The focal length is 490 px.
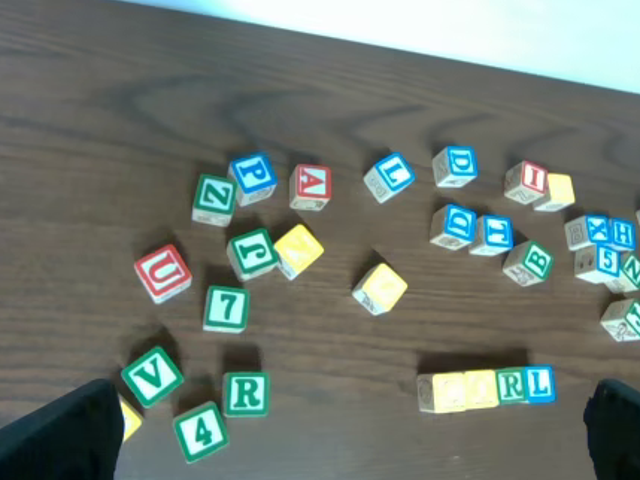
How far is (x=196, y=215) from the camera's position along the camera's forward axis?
0.387 m

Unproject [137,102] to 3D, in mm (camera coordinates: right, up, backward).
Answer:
(-154, 117, -419)

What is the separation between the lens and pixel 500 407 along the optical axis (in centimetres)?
43.1

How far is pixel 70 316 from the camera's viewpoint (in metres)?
0.361

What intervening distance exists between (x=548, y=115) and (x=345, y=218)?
0.963 ft

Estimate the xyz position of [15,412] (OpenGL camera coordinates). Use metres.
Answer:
(-0.204, -0.116, -0.336)

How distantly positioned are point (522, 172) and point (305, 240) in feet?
0.789

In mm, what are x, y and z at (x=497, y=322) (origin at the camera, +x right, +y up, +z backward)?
(170, -79, -454)

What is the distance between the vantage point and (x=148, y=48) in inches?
17.11

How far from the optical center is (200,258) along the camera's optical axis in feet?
1.302

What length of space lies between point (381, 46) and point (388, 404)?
1.173 ft

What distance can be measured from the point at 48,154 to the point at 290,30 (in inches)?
9.78

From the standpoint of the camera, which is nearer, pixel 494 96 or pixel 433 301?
pixel 433 301

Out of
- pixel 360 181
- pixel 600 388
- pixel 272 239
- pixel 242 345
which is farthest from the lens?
pixel 360 181

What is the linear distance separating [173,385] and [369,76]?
34.2 cm

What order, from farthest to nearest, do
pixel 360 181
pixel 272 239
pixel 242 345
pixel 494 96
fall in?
1. pixel 494 96
2. pixel 360 181
3. pixel 272 239
4. pixel 242 345

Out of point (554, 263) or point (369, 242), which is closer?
point (369, 242)

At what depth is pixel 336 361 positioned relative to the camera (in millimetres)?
403

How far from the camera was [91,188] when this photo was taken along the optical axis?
0.389 metres

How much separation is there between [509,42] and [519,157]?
12.4 cm

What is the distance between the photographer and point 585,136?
1.821ft

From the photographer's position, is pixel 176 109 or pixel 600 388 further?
pixel 176 109

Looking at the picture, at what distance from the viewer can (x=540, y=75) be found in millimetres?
561
